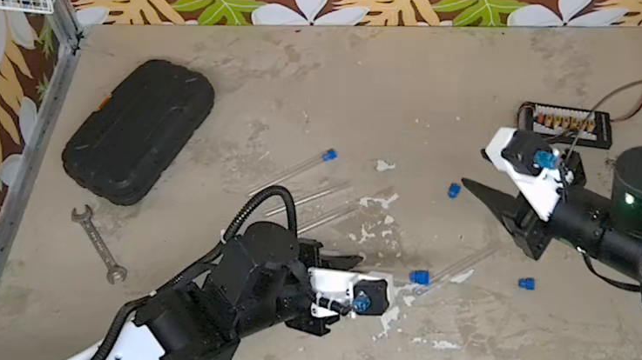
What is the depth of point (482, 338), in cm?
87.0
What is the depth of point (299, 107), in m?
1.124
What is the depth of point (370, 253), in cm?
94.6
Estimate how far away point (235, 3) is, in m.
1.224
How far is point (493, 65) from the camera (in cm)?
120.3
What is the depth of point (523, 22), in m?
1.251
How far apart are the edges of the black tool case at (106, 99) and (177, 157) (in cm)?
15.8
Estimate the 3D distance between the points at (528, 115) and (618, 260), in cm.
54.4
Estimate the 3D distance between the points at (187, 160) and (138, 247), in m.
0.161
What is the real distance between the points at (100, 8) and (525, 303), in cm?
92.0
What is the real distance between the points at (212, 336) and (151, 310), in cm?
6.2
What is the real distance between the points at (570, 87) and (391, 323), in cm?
54.4
